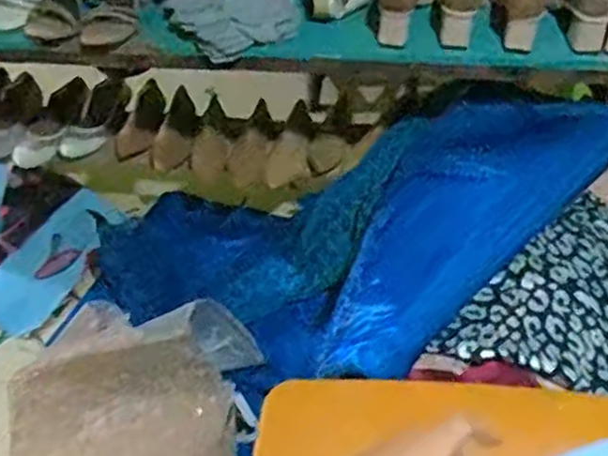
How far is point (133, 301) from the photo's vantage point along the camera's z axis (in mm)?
1486

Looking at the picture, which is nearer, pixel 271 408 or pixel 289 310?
pixel 271 408

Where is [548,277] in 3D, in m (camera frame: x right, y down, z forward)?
(0.302, 0.061, 0.886)

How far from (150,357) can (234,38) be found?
57.2cm

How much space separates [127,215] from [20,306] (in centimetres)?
29.9

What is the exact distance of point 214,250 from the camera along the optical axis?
1.538 metres

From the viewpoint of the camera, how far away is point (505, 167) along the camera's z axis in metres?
1.110

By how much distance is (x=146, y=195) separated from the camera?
1.700m

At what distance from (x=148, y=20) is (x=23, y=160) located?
1.326 ft

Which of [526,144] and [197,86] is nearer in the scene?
[526,144]

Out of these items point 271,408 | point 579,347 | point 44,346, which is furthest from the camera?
point 44,346

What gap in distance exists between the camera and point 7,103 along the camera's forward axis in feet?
4.943

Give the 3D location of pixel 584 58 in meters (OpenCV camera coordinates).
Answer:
(0.440, -0.266, 1.126)

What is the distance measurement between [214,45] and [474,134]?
1.473 feet

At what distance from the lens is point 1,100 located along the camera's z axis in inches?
59.26

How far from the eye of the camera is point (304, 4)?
3.773ft

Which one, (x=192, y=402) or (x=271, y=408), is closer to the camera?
(x=271, y=408)

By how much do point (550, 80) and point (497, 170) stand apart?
189 mm

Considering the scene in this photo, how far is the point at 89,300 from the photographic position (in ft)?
4.922

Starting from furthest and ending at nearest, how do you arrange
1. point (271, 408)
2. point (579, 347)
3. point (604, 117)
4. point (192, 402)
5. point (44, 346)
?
point (44, 346), point (192, 402), point (604, 117), point (579, 347), point (271, 408)

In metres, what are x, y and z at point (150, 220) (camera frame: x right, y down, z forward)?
(-0.343, -0.016, 1.607)

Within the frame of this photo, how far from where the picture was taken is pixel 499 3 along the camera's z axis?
3.616ft

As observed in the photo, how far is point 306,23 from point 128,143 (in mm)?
541
